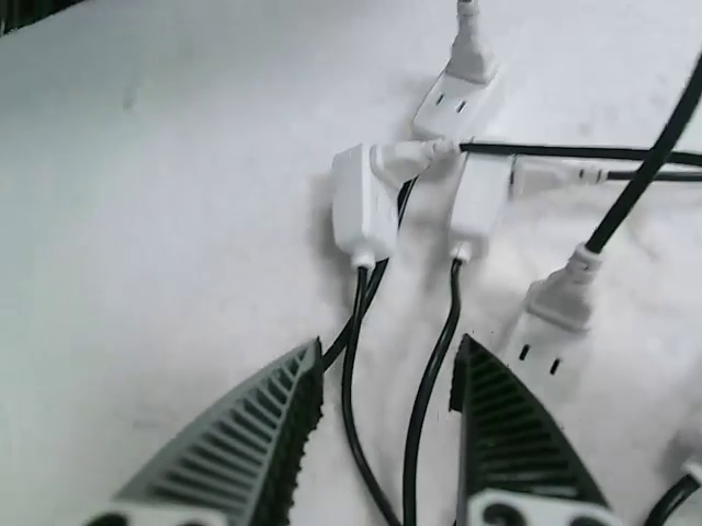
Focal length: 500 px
Is it the case that the white plug at 408,157 lies farther from the camera than point 200,456? Answer yes or no.
Yes
How far does point 203,227 lie from the point of view of this shot (cm)? Digits only.
25
Is point 310,137 less than 54 cm from the camera? Answer yes or no.
Yes
